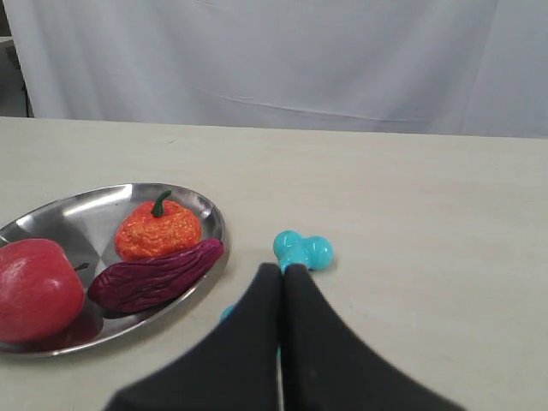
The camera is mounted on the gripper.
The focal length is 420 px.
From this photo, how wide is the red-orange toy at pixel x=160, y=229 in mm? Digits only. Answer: 78
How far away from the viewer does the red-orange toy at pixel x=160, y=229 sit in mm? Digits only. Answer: 394
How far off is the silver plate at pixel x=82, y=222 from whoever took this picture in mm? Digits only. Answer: 501
